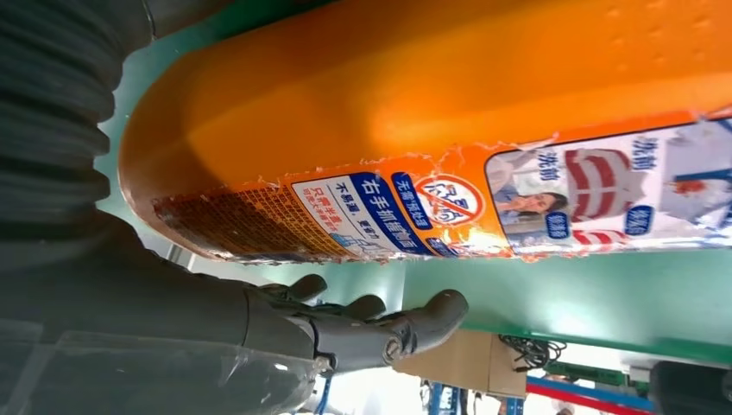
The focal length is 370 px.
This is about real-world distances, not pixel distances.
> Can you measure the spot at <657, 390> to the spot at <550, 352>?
23.5cm.
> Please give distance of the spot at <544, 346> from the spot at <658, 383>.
24.6cm.
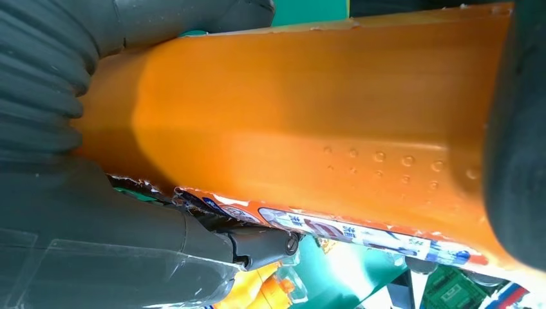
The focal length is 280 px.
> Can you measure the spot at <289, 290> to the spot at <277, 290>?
1.8cm.
